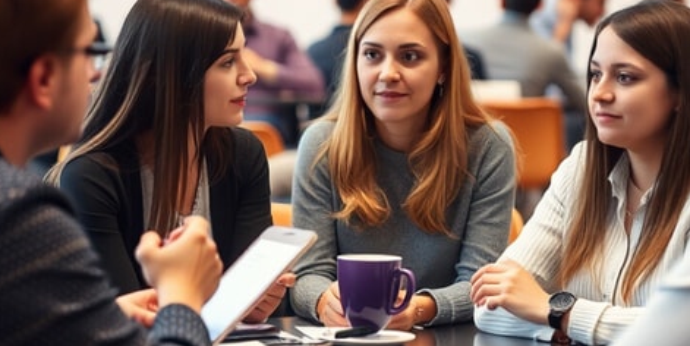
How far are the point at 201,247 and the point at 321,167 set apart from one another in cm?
105

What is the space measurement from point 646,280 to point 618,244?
0.38 ft

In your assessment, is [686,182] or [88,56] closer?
[88,56]

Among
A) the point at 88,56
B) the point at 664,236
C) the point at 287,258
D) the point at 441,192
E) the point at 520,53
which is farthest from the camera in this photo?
the point at 520,53

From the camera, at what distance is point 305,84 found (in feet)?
21.8

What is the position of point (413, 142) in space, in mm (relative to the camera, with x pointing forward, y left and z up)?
(2711, -134, 58)

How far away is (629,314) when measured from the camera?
2.05m

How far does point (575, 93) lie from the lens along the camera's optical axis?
663 cm

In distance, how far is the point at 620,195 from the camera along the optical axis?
2329mm

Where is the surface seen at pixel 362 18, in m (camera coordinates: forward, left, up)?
(2.76, -0.03, 0.31)

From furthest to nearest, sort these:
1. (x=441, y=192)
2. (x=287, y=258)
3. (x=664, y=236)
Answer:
(x=441, y=192)
(x=664, y=236)
(x=287, y=258)

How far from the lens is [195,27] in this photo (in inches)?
95.9

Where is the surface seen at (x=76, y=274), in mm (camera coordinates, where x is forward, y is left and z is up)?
(1371, 263, -100)

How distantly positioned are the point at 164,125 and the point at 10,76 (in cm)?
100

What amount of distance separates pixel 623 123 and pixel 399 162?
54cm

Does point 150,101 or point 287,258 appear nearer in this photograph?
point 287,258

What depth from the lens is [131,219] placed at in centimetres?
240

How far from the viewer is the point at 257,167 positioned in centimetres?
261

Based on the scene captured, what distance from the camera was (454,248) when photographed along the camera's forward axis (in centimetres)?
262

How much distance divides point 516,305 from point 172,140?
2.27 feet

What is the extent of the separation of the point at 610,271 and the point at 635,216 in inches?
4.0

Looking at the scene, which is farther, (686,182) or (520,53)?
(520,53)

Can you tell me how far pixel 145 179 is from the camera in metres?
2.43
